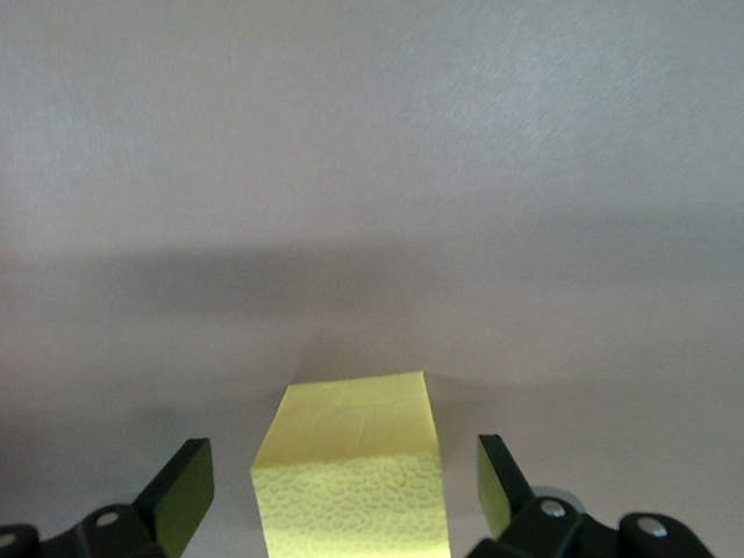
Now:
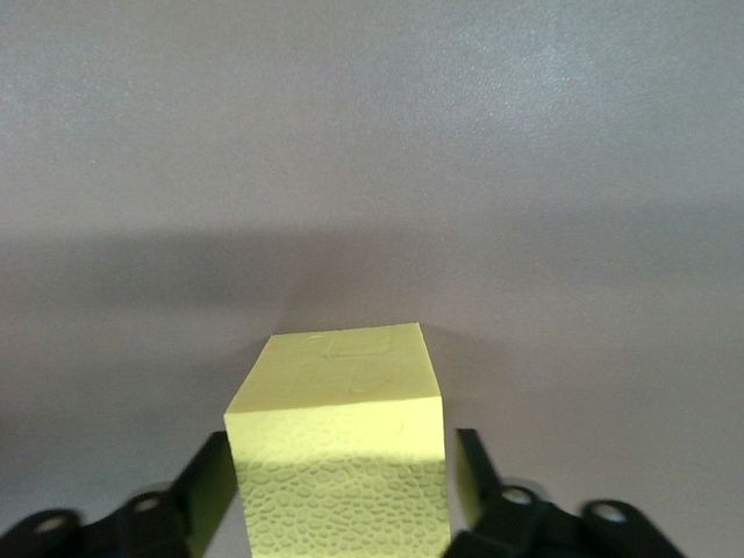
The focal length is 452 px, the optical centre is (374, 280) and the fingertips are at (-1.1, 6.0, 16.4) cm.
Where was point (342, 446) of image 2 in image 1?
[353, 495]
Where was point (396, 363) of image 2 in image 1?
[401, 416]
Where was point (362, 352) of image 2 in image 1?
[370, 404]
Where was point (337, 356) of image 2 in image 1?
[348, 408]
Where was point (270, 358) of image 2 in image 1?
[288, 410]
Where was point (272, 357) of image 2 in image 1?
[290, 409]
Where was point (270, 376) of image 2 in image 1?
[289, 429]
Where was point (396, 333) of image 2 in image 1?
[402, 383]
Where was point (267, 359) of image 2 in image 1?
[286, 411]
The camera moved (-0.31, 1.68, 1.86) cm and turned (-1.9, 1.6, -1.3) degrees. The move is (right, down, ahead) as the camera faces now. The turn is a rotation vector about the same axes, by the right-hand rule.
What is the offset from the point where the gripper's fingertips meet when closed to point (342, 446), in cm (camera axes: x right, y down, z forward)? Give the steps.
Same point in image 1: (353, 495)
Lens distortion: small
Without the rotation = (353, 495) rotated by (1.9, -1.6, 1.3) degrees = (336, 477)
Parallax in y = 477 - 446 = 31 px
Pixels from centre = 477 - 280 = 197 px
Depth = (focal length * move down - pixels from centre * move ahead) / parallax = (452 * 1.68 - 197 * 1.86) / 31 = (759.36 - 366.42) / 31 = 392.94 / 31 = 12.7 cm
Right of the camera = (x - centre x) * depth / focal length = (342 - 374) * 12.7 / 452 = -0.9 cm
Down from the camera = (y - centre y) * depth / focal length = (446 - 280) * 12.7 / 452 = 4.7 cm
Offset = (right, down, depth) - fingertips = (-0.9, 4.7, 12.7) - (-1.1, 6.0, 16.4) = (0.2, -1.3, -3.7) cm
Is that point where the fingertips would close? maybe
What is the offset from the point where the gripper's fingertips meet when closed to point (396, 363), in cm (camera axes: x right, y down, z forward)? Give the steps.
Same point in image 1: (401, 416)
Lens distortion: small
Without the rotation = (401, 416) rotated by (1.9, -1.6, 1.3) degrees = (385, 400)
Parallax in y = 400 - 363 = 37 px
Pixels from centre = 400 - 280 = 120 px
Depth = (focal length * move down - pixels from centre * move ahead) / parallax = (452 * 1.68 - 120 * 1.86) / 37 = (759.36 - 223.2) / 37 = 536.16 / 37 = 14.5 cm
Right of the camera = (x - centre x) * depth / focal length = (396 - 374) * 14.5 / 452 = 0.7 cm
Down from the camera = (y - centre y) * depth / focal length = (363 - 280) * 14.5 / 452 = 2.7 cm
Offset = (right, down, depth) - fingertips = (0.7, 2.7, 14.5) - (-1.1, 6.0, 16.4) = (1.8, -3.3, -1.9) cm
Is that point where the fingertips would close? no
